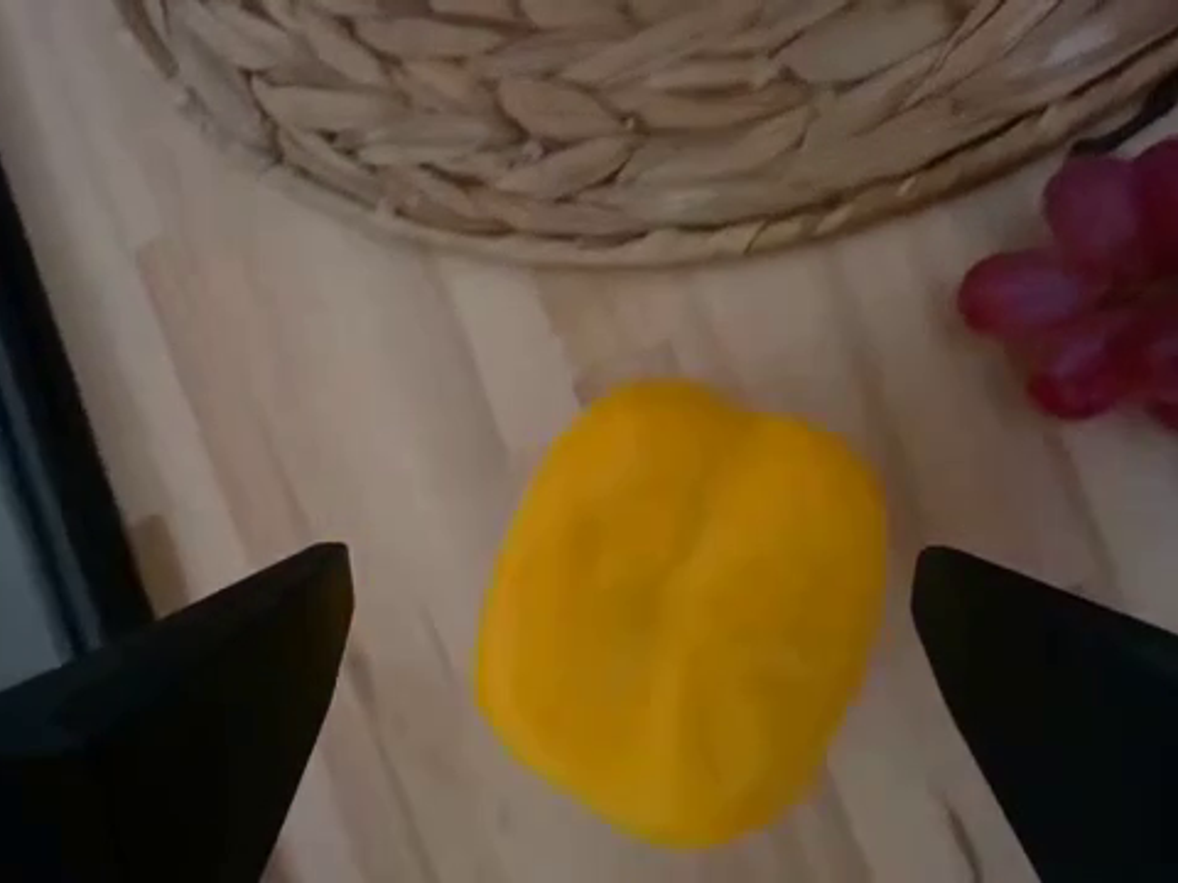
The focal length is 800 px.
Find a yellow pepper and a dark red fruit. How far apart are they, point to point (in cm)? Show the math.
Yellow pepper: at (683, 604), depth ≈ 12.3 cm
Dark red fruit: at (1027, 293), depth ≈ 13.8 cm
Difference across the image ≈ 8.1 cm
Depth difference = 13.8 − 12.3 = 1.5 cm
Distance = √(difference across the image² + depth difference²) = √(8.1² + 1.5²) = 8.2 cm
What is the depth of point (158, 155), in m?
0.230
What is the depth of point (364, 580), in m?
0.212
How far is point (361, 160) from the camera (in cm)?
20.1
